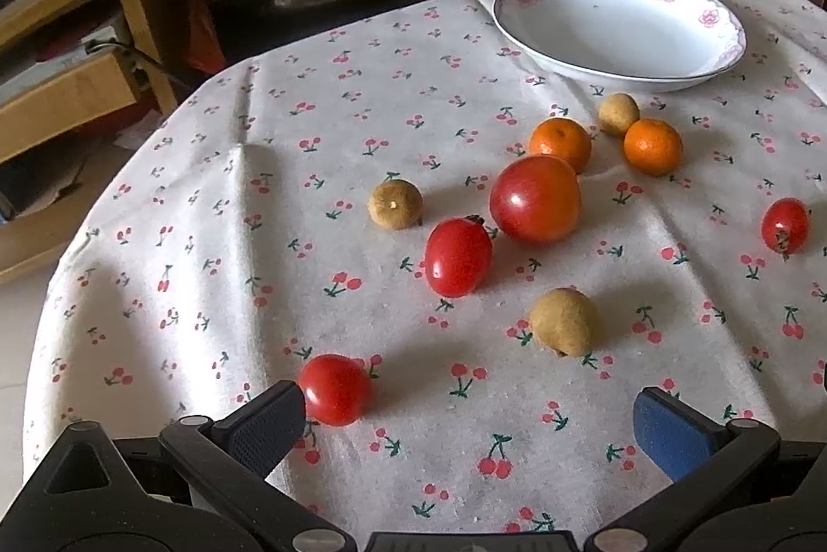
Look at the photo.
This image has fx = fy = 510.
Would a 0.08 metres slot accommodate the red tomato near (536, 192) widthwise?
yes
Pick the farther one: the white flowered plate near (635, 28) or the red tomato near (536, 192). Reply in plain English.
The white flowered plate is more distant.
